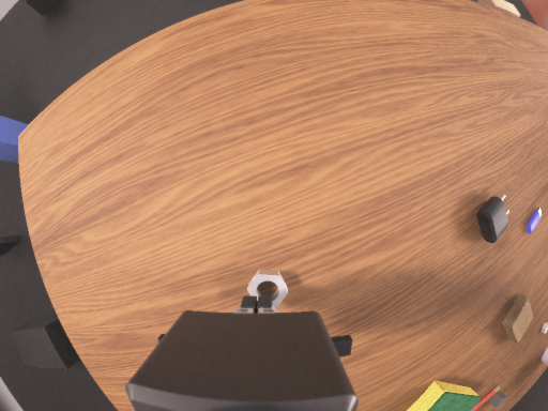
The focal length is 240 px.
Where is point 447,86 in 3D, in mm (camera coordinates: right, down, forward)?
(184, -126, 178)

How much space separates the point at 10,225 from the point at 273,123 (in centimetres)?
205.5

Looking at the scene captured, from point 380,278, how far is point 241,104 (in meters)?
0.183

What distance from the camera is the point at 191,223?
0.568 feet

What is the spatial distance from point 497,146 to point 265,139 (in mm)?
268

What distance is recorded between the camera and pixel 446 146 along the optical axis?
0.178 meters

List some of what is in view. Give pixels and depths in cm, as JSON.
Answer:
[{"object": "box", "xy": [513, 316], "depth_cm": 17.1}, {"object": "nut", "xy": [270, 276], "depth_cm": 16.1}, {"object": "plug", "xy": [492, 218], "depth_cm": 15.7}]

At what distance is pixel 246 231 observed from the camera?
0.174m

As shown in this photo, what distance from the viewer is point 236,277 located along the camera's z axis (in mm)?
174

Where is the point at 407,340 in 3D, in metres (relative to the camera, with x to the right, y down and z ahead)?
(0.131, 0.133, 0.179)

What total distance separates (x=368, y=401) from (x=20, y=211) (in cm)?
196.0

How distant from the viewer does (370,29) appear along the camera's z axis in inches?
6.92

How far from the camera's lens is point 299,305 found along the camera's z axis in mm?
176

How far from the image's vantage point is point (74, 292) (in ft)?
0.558

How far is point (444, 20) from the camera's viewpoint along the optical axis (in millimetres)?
178
